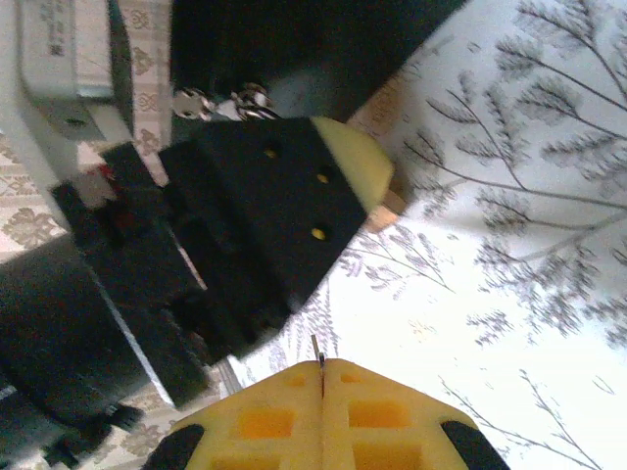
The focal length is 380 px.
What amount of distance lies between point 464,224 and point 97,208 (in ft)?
0.354

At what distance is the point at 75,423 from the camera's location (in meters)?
0.103

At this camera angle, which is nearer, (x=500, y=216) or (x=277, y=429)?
(x=277, y=429)

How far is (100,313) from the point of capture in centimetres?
9.9

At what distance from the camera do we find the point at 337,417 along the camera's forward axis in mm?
66

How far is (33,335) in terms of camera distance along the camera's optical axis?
0.313 ft

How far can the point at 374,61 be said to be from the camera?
15.1cm

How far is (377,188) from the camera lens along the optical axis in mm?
127

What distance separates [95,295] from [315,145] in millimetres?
75

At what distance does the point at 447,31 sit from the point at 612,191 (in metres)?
0.074

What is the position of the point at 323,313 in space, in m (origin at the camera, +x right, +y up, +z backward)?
(0.005, -0.051, -0.245)

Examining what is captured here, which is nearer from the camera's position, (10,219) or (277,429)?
(277,429)

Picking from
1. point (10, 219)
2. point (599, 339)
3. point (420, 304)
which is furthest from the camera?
point (10, 219)

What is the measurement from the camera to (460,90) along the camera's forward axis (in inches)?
4.84

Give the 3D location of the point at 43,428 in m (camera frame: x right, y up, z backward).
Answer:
(-0.070, -0.050, -0.097)

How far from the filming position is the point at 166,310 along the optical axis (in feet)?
0.282

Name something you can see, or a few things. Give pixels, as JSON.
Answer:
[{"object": "thin key", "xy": [315, 342]}]

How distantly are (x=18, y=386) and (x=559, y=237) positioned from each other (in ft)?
0.461
